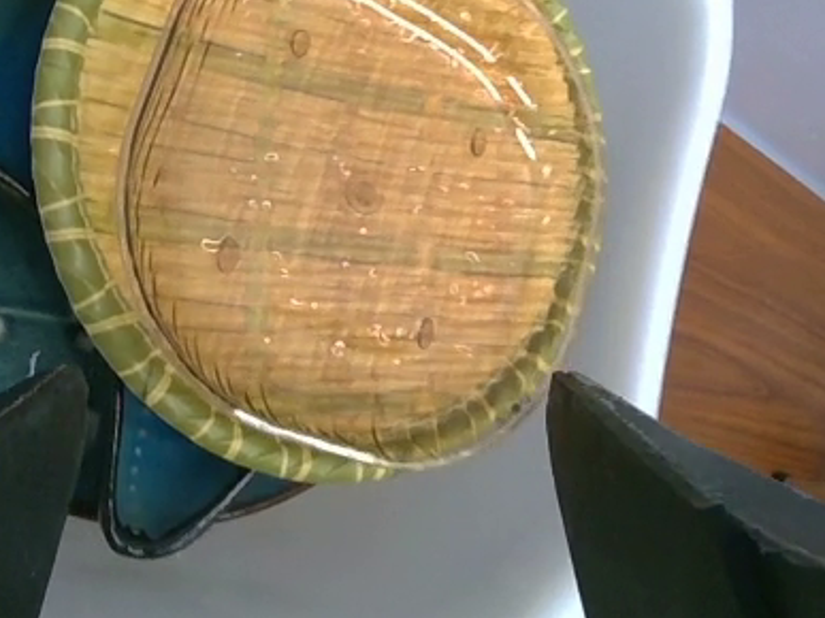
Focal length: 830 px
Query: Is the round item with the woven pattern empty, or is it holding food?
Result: Empty
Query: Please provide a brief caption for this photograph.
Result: Round woven-pattern plate in a white container
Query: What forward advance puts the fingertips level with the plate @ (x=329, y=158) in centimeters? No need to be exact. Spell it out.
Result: Ten centimetres
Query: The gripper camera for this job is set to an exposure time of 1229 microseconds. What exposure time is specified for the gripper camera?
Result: 1229 microseconds
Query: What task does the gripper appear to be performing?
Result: Handling dishes in a white container
